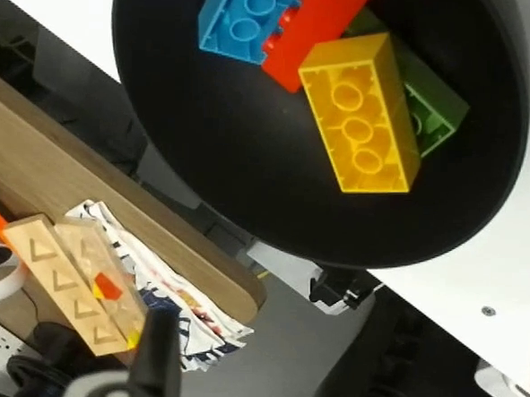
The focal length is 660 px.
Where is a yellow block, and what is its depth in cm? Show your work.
Position in the image: (354, 119)
Edge pixels: (341, 39), (378, 193)
Span in pixels = √((378 - 341)² + (193 - 39)²) = 158 px
Actual span ≈ 6.7 cm
Depth = focal length × actual span / span in pixels = 660 × 6.7 / 158 = 28.0 cm
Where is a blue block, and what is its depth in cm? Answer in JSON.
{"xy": [242, 15], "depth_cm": 26.4}
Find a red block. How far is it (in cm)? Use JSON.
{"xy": [317, 26], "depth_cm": 26.1}
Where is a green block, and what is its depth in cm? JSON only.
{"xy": [437, 107], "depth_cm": 27.2}
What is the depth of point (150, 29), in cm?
27.2
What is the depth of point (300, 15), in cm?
25.8
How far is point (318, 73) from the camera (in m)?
0.263
